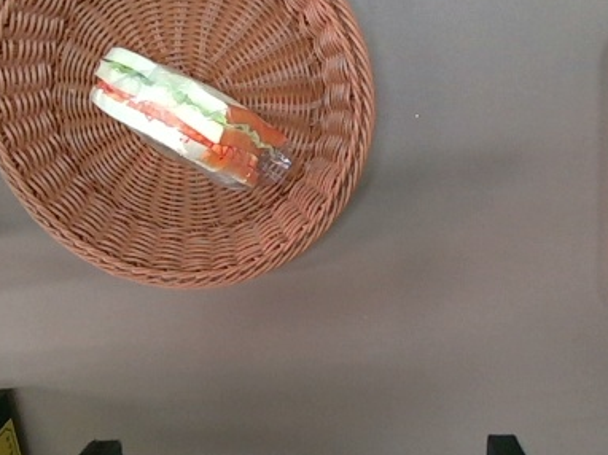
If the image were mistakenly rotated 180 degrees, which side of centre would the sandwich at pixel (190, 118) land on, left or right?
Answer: right
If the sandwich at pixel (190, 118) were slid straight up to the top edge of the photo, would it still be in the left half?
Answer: yes
